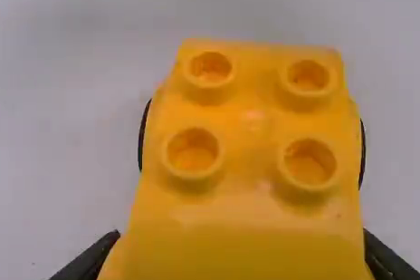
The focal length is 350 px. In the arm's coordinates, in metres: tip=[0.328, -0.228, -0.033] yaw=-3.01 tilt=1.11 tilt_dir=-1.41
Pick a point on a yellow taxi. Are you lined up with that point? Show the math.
Yellow taxi: at (253, 208)
Spot straight below the gripper: (234, 249)
Error right in the image ≈ 0.005 m
Error up in the image ≈ -0.007 m (as if seen from straight overhead; perspective puts the point's pixel above the landing spot)
Image right, in the arm's axes = (cos(yaw), sin(yaw)) = (cos(-3.01), sin(-3.01)) = (-0.991, -0.131)
Image up, in the arm's axes = (-sin(yaw), cos(yaw)) = (0.131, -0.991)
Move = error right × image right + error up × image up = 0.005 × (-0.991, -0.131) + (-0.007) × (0.131, -0.991) = (-0.006, 0.006) m
New position = tip + move = (0.328, -0.228) + (-0.006, 0.006) = (0.322, -0.222) m
Distance to move = √((-0.006)² + 0.006²) = 0.008 m
Lined up (within 0.02 m)? 0.008 < 0.02, so yes
